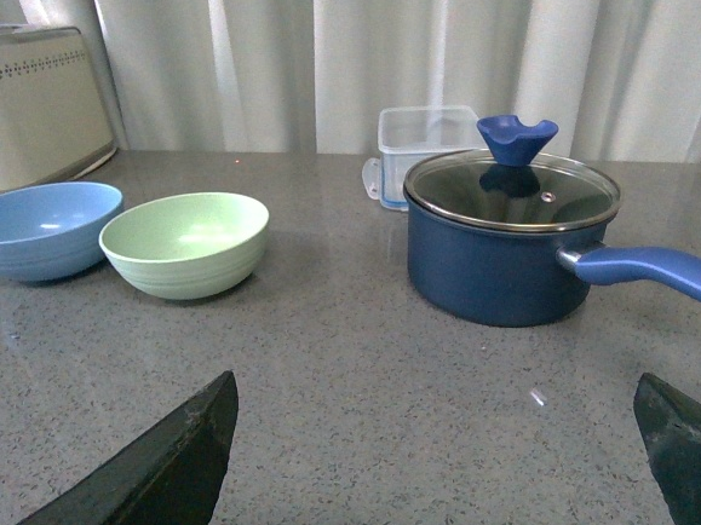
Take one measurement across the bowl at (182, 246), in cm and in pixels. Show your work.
Real span ≈ 12.7 cm
Edges: (101, 246), (264, 246)
Span in the image = 264 - 101 = 163 px
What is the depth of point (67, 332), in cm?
37.0
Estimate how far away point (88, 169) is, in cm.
69.5
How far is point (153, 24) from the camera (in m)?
0.69
